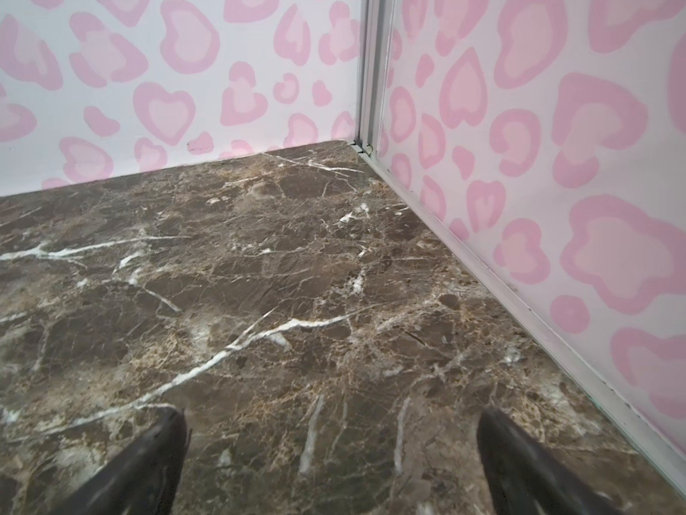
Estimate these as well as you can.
The spot at pixel <190, 252> has a depth from the camera of 28.4 cm.
The spot at pixel <13, 334> has a depth from the camera of 21.6 cm.
The estimated depth of the spot at pixel <353, 403> from the camera is 19.4 cm.
